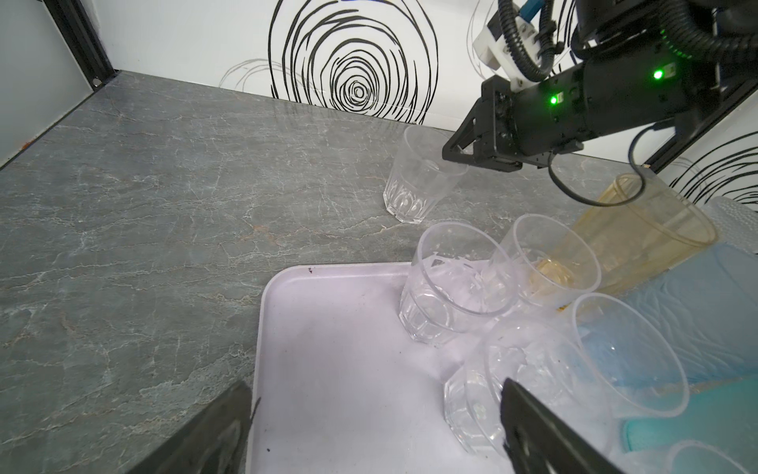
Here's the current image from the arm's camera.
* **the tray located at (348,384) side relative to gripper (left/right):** Left
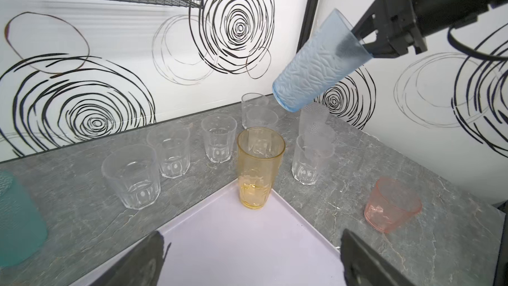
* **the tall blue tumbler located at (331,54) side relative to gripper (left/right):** Right
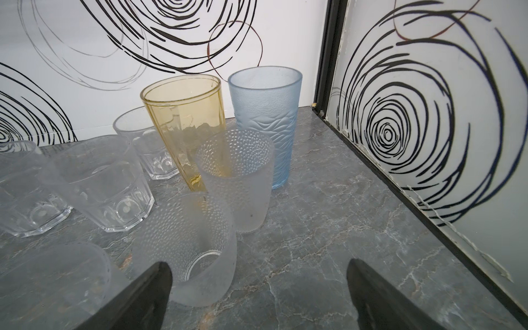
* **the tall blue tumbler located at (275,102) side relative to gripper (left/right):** Right
